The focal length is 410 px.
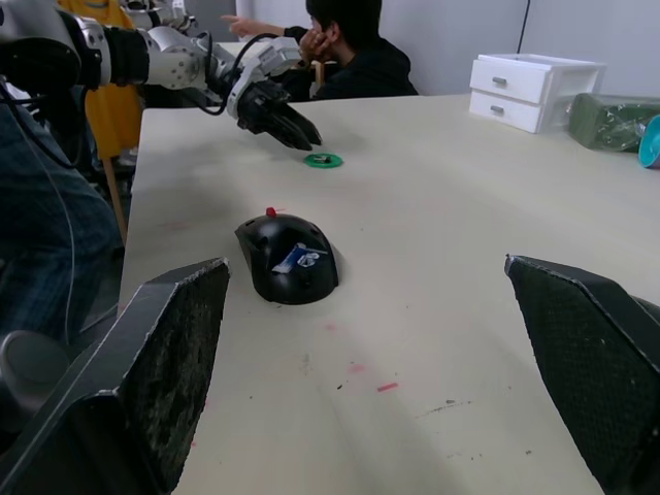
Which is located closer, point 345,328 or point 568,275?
point 568,275

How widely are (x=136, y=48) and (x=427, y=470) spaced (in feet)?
1.548

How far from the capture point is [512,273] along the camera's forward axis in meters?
0.102

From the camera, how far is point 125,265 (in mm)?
300

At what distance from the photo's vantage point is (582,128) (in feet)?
2.097

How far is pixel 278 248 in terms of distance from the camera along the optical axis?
277 millimetres

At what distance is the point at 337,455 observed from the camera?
175mm

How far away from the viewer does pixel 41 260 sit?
789mm

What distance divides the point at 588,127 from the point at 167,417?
73.0 centimetres

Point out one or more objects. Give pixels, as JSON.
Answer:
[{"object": "person", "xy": [351, 46]}]

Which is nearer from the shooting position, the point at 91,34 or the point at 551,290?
the point at 551,290

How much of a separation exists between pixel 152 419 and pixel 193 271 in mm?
31

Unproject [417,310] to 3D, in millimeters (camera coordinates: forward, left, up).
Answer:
(266, -57, -44)

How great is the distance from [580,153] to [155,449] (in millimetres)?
688

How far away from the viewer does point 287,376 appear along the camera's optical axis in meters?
0.212

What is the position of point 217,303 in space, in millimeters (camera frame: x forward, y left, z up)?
(94, 27, -14)

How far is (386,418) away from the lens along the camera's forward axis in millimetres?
192

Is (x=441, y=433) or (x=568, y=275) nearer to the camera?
(x=568, y=275)
